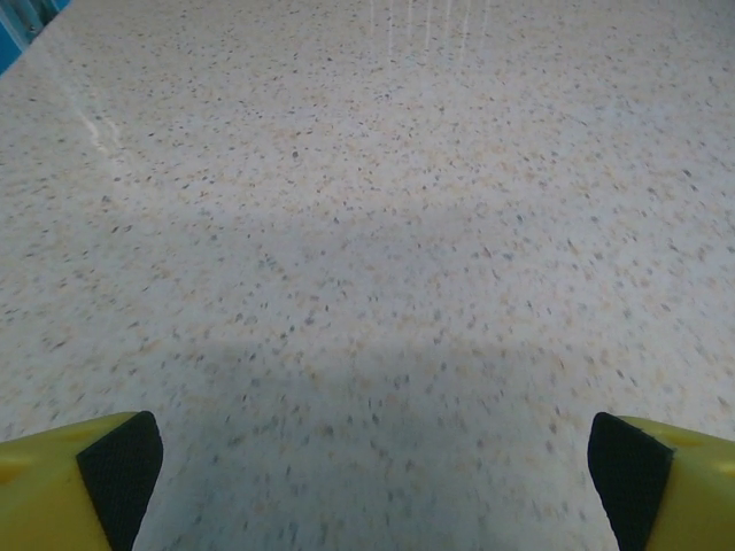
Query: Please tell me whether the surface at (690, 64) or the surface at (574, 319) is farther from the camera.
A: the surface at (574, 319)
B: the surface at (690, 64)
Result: B
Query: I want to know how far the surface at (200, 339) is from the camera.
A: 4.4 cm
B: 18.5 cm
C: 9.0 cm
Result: B
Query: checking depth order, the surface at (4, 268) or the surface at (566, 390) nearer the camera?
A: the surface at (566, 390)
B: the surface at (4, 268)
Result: A
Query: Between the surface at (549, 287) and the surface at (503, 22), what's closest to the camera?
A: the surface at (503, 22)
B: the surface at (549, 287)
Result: B
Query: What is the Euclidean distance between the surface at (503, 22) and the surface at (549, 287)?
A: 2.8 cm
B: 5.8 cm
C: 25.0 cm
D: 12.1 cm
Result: C
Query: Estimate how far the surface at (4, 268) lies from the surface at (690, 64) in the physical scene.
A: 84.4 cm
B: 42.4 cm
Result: B
